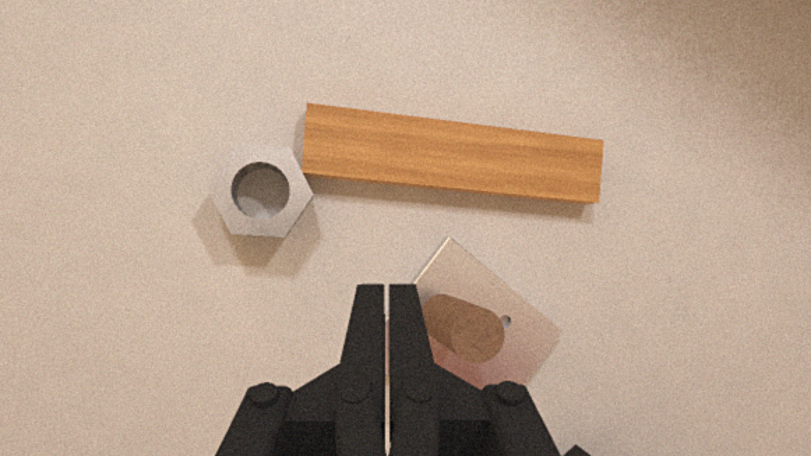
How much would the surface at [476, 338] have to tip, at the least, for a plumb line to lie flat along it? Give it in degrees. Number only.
90
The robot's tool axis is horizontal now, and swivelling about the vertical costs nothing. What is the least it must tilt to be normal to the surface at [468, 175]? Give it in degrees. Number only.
90
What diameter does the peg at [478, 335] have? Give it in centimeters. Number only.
2.1
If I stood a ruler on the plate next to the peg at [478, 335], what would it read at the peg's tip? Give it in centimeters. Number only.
4.9
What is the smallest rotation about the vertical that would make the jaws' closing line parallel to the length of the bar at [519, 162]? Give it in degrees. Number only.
5
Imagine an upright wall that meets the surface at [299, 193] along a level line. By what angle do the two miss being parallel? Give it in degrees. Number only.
90
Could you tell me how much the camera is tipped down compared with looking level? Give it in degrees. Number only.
78
